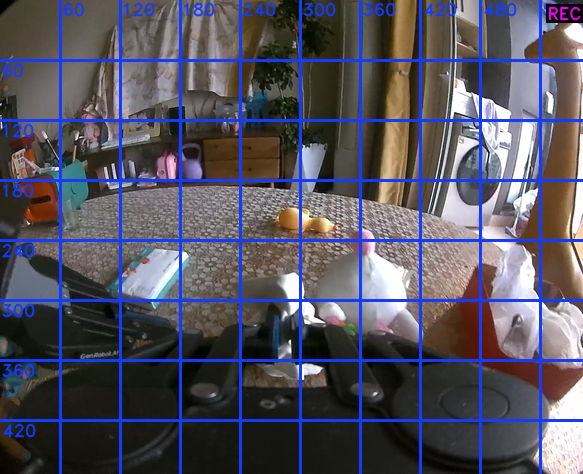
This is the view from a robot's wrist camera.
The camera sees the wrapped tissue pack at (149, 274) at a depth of 341 mm.
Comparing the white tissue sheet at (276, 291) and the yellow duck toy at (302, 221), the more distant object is the yellow duck toy.
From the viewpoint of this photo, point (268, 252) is 443 mm away.
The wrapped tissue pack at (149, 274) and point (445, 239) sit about 557 mm from each other.
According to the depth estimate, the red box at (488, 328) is 223 mm from the camera.
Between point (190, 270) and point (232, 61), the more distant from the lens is point (232, 61).
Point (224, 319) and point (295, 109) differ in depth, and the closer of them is point (224, 319).
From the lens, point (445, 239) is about 505 mm away.
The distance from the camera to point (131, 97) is 1496 mm.
